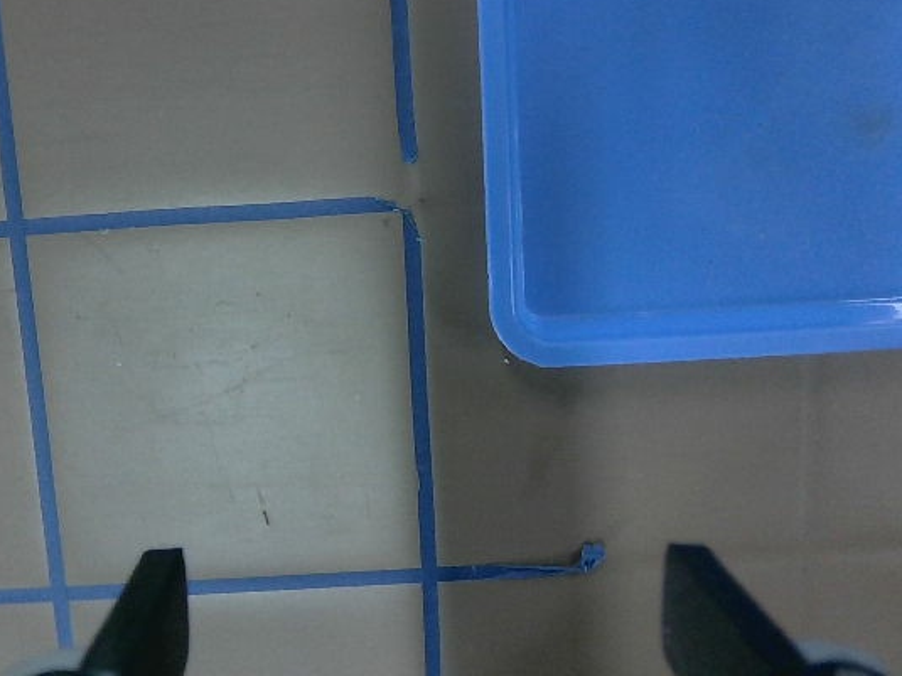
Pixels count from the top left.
Looking down from my wrist, is the blue tray near [692, 36] off to my left?
(A) Yes
(B) No
B
